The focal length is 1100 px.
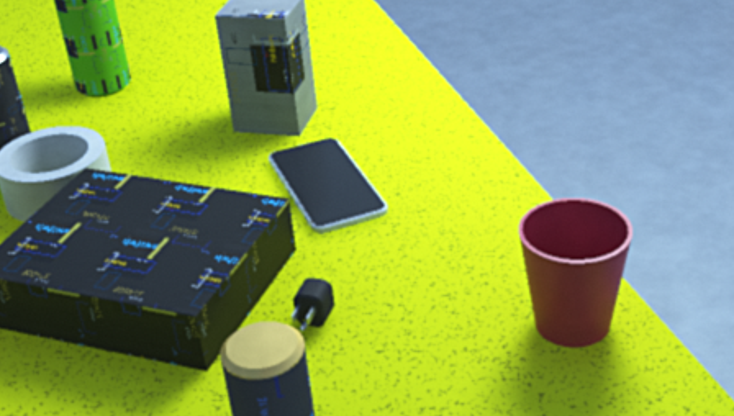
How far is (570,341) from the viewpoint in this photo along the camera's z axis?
0.864m

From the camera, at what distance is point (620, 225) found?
855 mm

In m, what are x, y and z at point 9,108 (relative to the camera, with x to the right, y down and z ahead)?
(-0.357, -0.099, 1.117)

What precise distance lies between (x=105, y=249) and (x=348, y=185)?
0.254 meters

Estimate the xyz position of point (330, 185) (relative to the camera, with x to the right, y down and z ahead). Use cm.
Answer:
(-3.6, -2.2, 108.4)

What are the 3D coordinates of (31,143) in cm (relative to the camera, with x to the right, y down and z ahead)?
(-33.7, -6.5, 112.8)

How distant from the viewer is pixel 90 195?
100.9 centimetres

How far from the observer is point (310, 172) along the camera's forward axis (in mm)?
1108

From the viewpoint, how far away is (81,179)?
103.5 cm

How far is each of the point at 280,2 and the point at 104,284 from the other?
0.392 m

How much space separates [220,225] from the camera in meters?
0.952

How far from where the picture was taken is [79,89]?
51.19 inches

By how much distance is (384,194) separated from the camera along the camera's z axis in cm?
107.9

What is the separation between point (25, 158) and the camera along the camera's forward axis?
1.128 meters

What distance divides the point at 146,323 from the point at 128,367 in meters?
0.045
